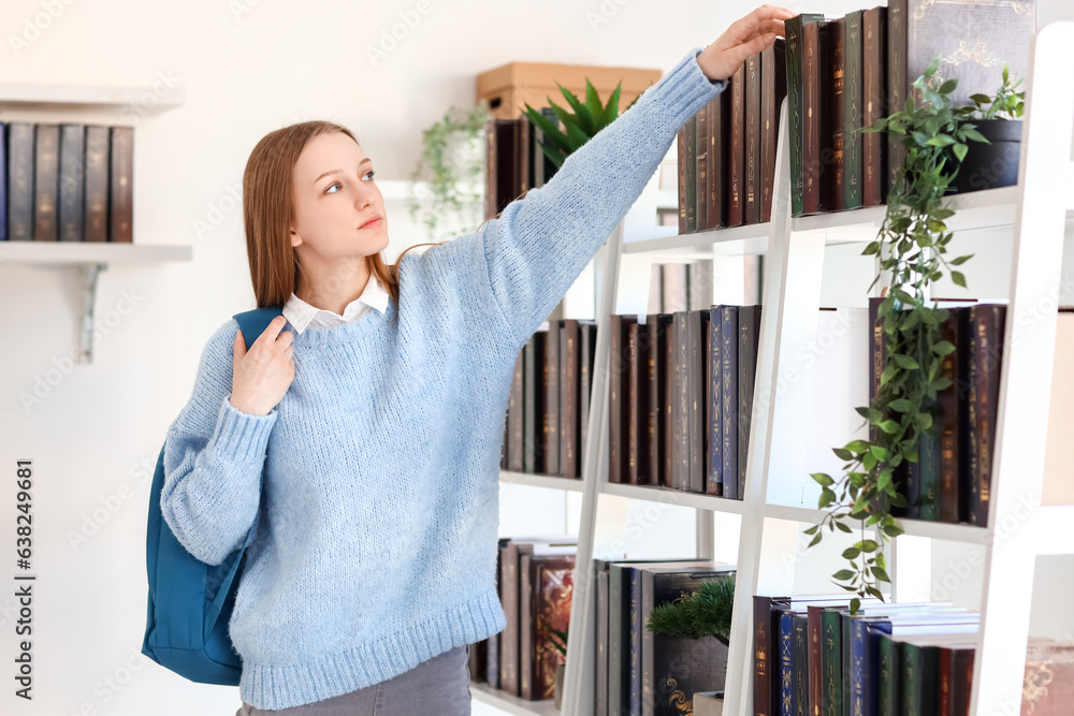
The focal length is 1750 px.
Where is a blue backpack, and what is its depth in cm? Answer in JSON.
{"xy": [193, 583], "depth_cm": 222.9}
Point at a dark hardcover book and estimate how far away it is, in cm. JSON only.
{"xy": [984, 400], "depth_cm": 183.7}
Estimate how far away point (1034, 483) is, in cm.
181.5
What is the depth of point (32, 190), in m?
2.975
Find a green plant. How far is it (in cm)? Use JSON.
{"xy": [904, 334], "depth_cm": 192.0}
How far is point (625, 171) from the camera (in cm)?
214.5
